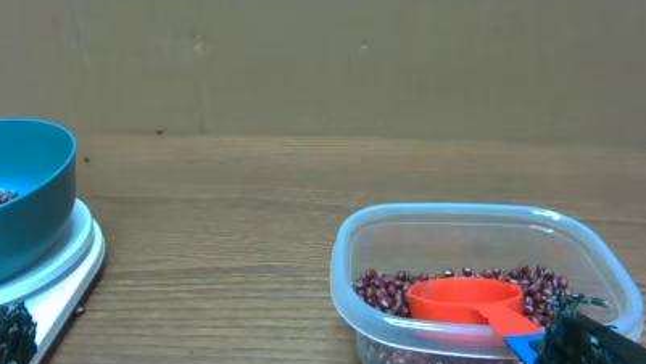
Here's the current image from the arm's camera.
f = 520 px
Prompt: I'd like to know which is nearer the camera: the surface at (516, 78) or the surface at (52, 345).
(A) the surface at (52, 345)
(B) the surface at (516, 78)
Response: (A)

Prompt: What's nearer the camera in this picture, the surface at (331, 189) or the surface at (511, 148)?
(A) the surface at (511, 148)
(B) the surface at (331, 189)
Response: (B)

Prompt: need distance the surface at (331, 189) to the surface at (107, 145)
(A) 54.3 cm
(B) 102.2 cm
(C) 28.8 cm
Response: (C)

Prompt: Camera-to-surface at (335, 157) range?
(A) 58.8 cm
(B) 119.9 cm
(C) 244.6 cm
Response: (A)

Prompt: At what distance from the camera does the surface at (107, 145) appear?
(A) 61.7 cm
(B) 30.5 cm
Response: (A)

Prompt: What's the length of the vector from the surface at (511, 148) to the surface at (516, 78)?
(A) 1.7 cm
(B) 8.0 cm
(C) 17.3 cm
(D) 3.7 cm
Response: (B)

